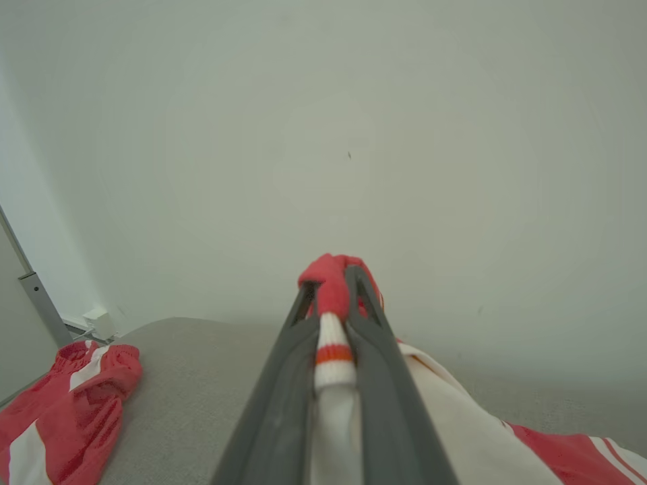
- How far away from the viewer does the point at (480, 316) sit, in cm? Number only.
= 46.8
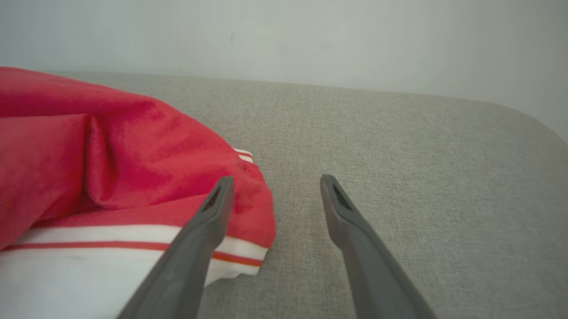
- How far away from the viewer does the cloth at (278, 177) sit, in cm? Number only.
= 16.9
